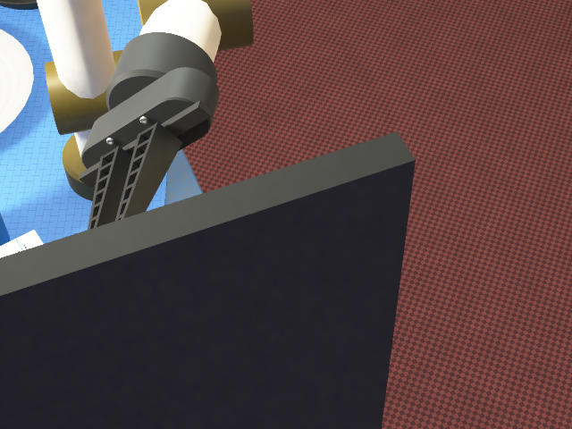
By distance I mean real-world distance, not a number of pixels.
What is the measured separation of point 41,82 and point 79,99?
23.8 centimetres

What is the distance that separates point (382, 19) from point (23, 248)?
1.808 m

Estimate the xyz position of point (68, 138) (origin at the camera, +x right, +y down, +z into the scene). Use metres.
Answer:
(-0.241, -0.084, 1.071)

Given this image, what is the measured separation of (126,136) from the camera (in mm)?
621

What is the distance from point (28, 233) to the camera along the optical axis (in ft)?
3.121

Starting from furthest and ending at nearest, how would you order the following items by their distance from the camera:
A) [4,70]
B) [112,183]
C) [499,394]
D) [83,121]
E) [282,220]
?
[499,394]
[4,70]
[83,121]
[112,183]
[282,220]

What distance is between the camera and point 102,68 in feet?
2.929

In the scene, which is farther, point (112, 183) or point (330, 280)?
point (112, 183)

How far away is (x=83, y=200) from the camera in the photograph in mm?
1015

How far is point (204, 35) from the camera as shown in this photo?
667mm

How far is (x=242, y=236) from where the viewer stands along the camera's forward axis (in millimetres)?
446

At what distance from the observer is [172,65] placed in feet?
2.049

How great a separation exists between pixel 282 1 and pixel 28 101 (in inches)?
63.73

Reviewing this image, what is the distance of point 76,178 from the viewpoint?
0.992 meters

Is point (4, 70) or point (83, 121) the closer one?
point (83, 121)

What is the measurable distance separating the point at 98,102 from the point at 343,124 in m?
1.462

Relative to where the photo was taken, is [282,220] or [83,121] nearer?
[282,220]

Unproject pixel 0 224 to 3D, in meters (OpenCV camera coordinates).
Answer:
(-0.281, 0.010, 0.950)

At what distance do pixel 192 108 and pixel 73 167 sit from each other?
0.443 m

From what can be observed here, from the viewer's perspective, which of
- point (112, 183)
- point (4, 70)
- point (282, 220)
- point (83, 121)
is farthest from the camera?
point (4, 70)

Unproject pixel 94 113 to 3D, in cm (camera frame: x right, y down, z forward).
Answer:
(-18.3, -9.6, 92.4)

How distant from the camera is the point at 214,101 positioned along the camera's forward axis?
60.7 centimetres

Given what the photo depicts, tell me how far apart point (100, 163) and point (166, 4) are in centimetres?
12.9
